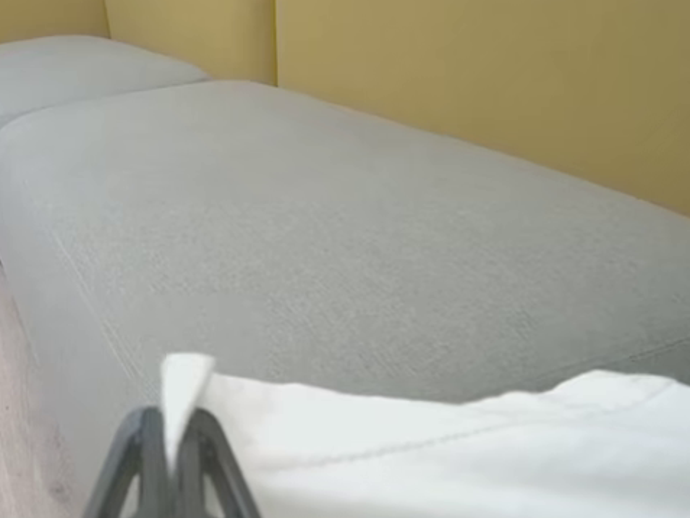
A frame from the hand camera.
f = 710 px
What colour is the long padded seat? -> Grey.
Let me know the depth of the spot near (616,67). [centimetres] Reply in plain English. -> From where the picture was taken, the spot near (616,67) is about 83.0 centimetres away.
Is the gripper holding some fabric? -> Yes, it is.
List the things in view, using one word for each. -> Seat, cloth, gripper, backrest, floor
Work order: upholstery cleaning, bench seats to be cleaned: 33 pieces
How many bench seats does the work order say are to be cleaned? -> The work order says 33 bench seats are to be cleaned.
